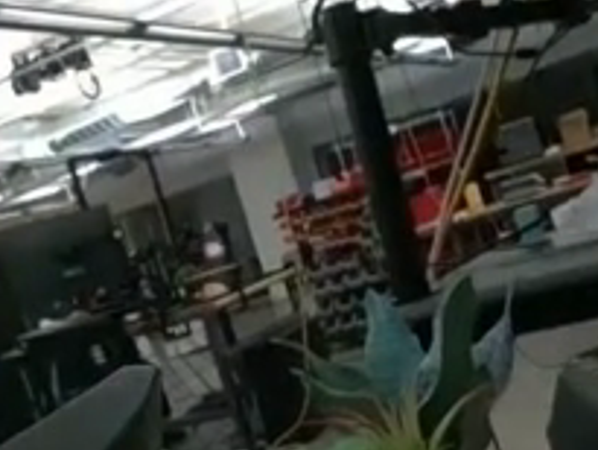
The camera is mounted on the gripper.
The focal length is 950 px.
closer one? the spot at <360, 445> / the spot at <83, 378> spot at <360, 445>
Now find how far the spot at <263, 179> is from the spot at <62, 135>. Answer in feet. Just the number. 3.8
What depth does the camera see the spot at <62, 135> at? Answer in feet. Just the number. 17.3
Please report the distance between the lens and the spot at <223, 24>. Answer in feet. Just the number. 17.6
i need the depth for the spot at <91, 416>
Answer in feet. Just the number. 0.3
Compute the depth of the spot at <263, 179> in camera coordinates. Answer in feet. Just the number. 16.8
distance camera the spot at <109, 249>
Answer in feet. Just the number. 16.4
